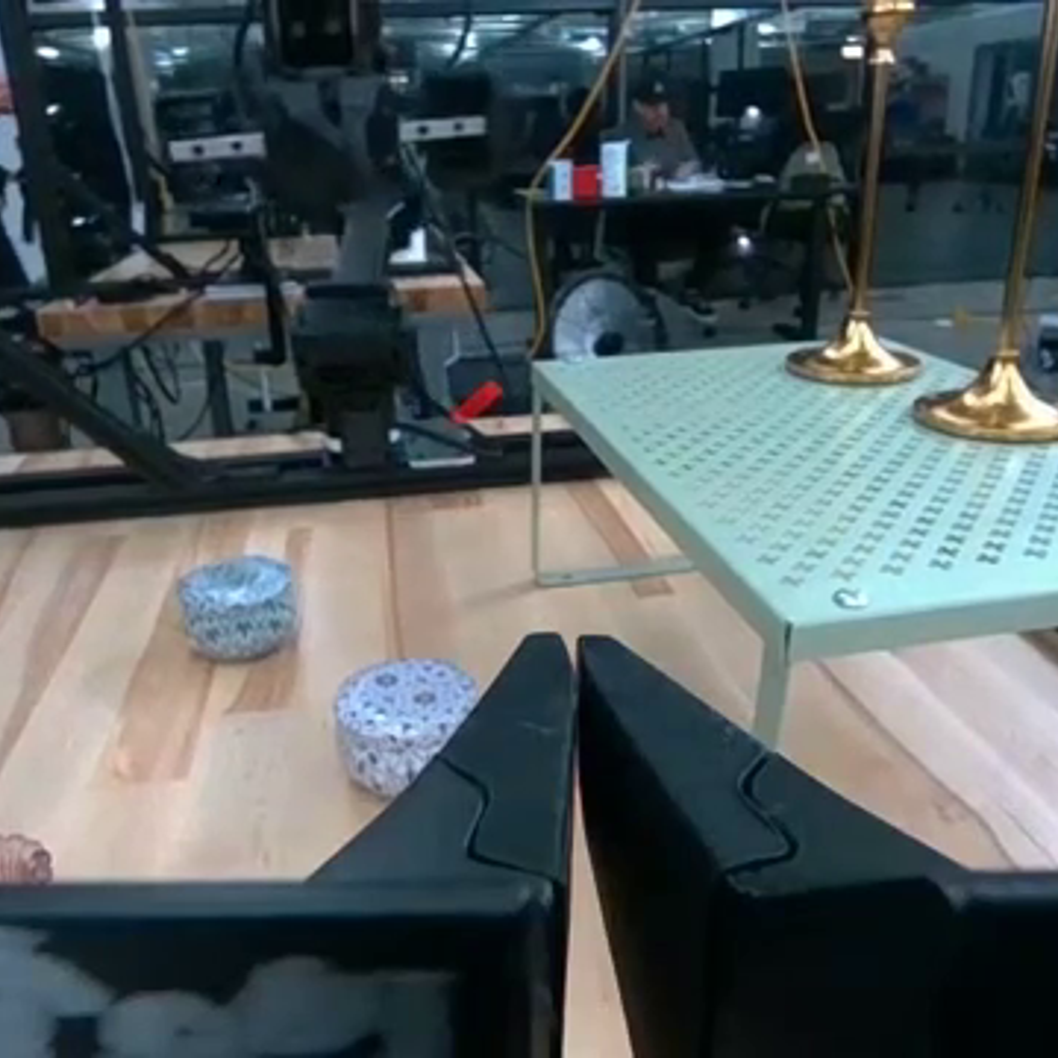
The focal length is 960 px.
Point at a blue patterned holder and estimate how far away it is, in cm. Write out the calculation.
Location: (239, 592)
Opposite edges: (187, 622), (293, 596)
Size in the image = sqrt((293 - 187)^2 + (622 - 596)^2) = 109 px
Actual size: about 5.7 cm
Distance = focal length * actual size / size in the image = 960 * 5.7 / 109 = 50.2 cm
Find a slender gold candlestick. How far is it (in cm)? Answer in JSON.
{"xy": [850, 362], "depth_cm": 49.1}
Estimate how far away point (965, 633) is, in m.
0.270
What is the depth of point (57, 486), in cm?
74.4
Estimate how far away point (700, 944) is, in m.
0.066
